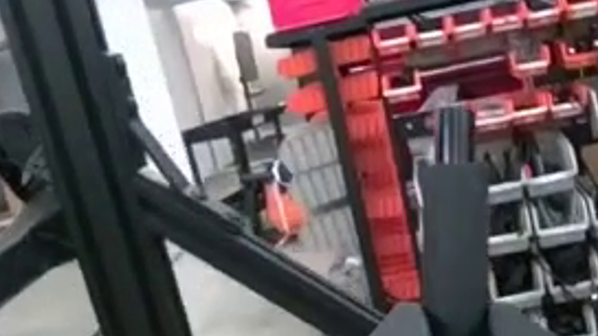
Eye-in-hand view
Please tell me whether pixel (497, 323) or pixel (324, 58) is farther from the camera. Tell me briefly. For pixel (497, 323) versus pixel (324, 58), the deeper object is pixel (324, 58).
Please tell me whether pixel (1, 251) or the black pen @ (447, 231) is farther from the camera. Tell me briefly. For pixel (1, 251) versus the black pen @ (447, 231), the deeper object is pixel (1, 251).
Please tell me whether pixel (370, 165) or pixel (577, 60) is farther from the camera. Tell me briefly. For pixel (370, 165) versus pixel (577, 60), the deeper object is pixel (370, 165).
